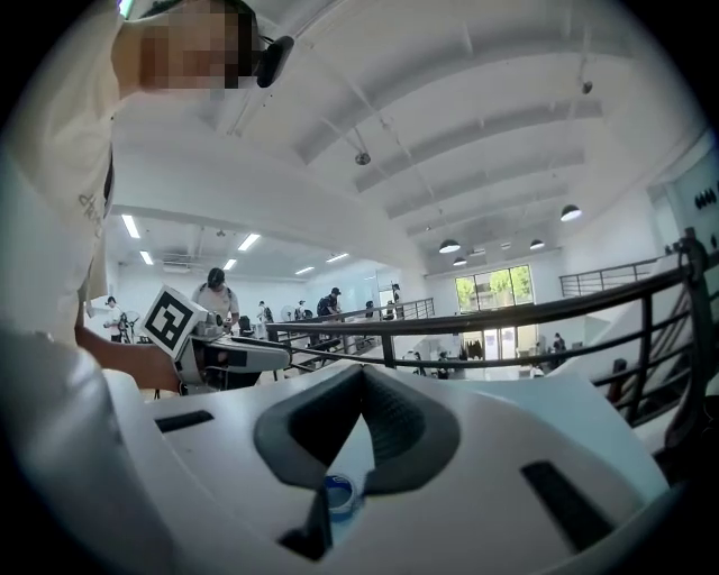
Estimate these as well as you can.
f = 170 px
Measured point to point, the surface at (387, 275) and the surface at (494, 304) are four hundred twenty-one centimetres apart.
Measured point to point, the surface at (425, 135) and the surface at (391, 264) are three hundred twenty-six centimetres apart.
Measured point to point, the surface at (355, 198) and the surface at (369, 325) are three hundred fifty-one centimetres apart.
The surface at (494, 304) lies at roughly five hundred twenty-five centimetres from the camera.
The distance from the camera to the surface at (391, 264) is four hundred eighty-three centimetres.
The distance between the camera and the surface at (425, 135) comes out to two hundred twenty-seven centimetres.
Checking the surface at (355, 198) against the surface at (242, 224), the one with less depth is the surface at (242, 224).
